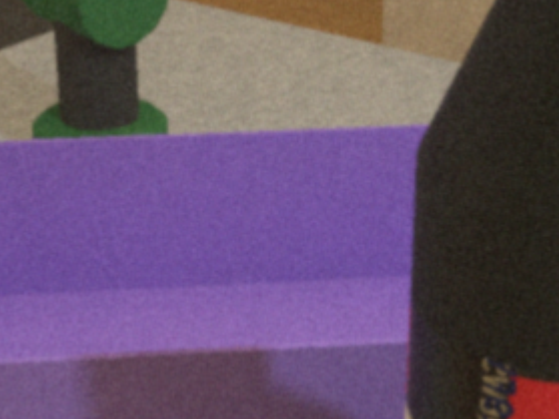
In this picture, how far from the camera is the bin at x=89, y=287 in centimeters? Leave out the unit.
Answer: 68.9
In this picture, how far from the camera is the surface at x=389, y=223 in centimeters? Leave out the unit.
Answer: 69.0
In this picture, how far from the camera is the surface at x=217, y=213 in centimeters? Leave out the unit.
Answer: 68.0
In this picture, how far from the camera is the surface at x=117, y=385 in centimeters? Leave out the unit.
Answer: 49.6
In this picture, how far from the camera is the surface at x=533, y=337 in centimeters? Leave out the unit.
Answer: 33.7
In this picture, how far from the camera is the surface at x=129, y=123 in centimeters? Leave out the unit.
Answer: 79.0
